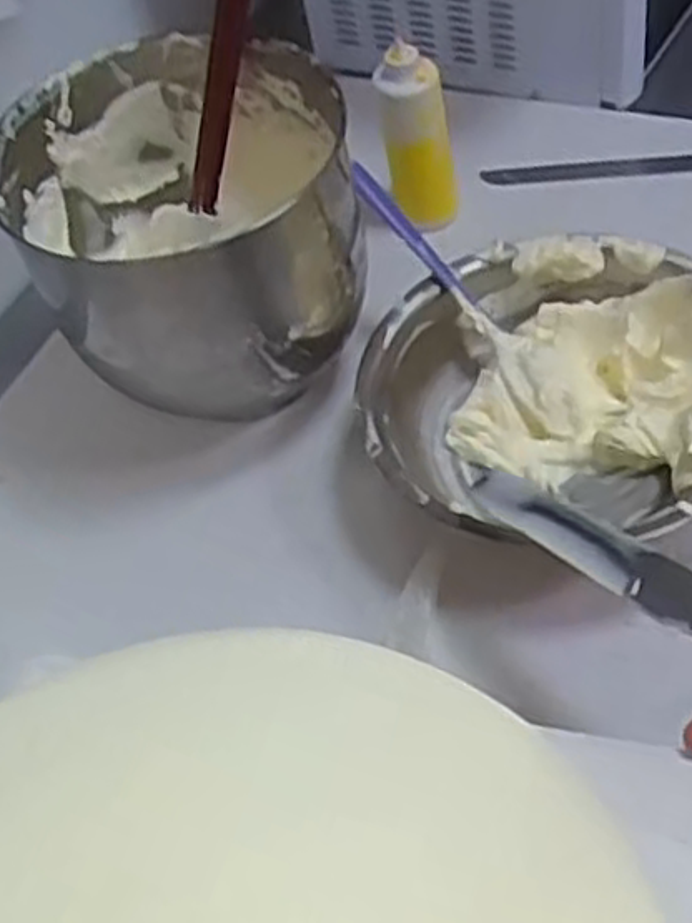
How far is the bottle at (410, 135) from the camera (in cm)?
89.7
